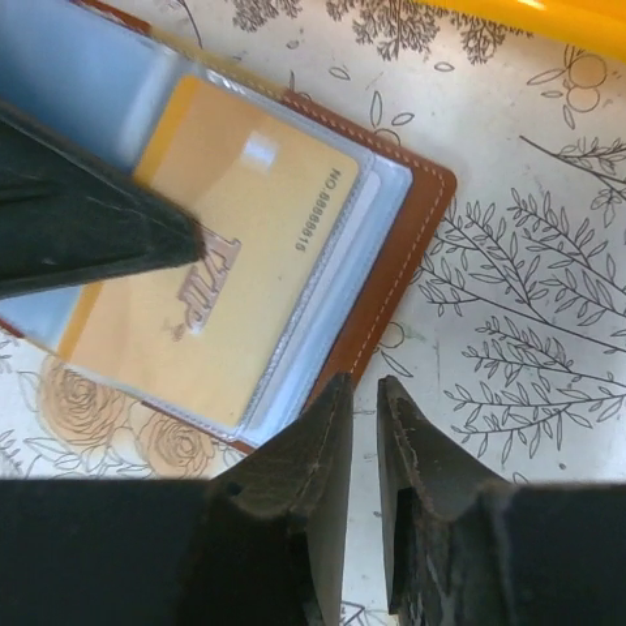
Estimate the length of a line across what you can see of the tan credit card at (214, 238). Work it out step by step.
Real size: about 8.6 cm
Opposite edges: (141, 393), (273, 116)
Size in pixels = sqrt((273 - 141)^2 + (393 - 116)^2) = 307 px
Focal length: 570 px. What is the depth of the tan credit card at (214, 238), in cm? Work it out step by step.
Distance from the camera = focal length * real size / size in pixels = 570 * 8.6 / 307 = 16.0 cm
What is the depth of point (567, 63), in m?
0.160
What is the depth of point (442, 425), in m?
0.166
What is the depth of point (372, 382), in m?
0.172
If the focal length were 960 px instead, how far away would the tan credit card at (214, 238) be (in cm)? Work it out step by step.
Distance from the camera = focal length * real size / size in pixels = 960 * 8.6 / 307 = 26.9 cm
